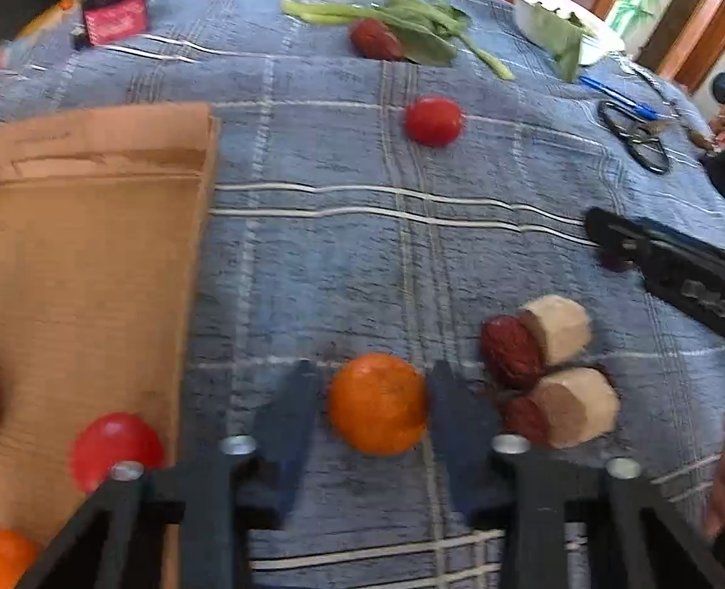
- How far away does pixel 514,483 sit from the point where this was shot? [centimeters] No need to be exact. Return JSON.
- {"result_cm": 7}
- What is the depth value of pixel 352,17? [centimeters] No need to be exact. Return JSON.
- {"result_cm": 25}
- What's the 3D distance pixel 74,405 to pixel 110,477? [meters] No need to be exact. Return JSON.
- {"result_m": 0.06}
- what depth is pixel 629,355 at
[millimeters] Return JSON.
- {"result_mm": 162}
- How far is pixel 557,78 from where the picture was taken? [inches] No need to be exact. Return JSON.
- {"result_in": 12}
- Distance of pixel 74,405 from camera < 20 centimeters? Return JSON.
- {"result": true}
